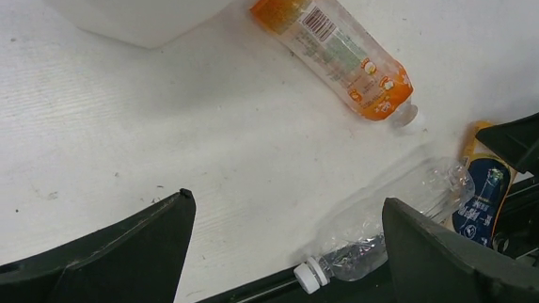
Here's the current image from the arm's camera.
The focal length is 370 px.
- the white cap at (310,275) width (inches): 1.0
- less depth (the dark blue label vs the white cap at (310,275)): white cap
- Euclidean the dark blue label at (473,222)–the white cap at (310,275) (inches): 8.0
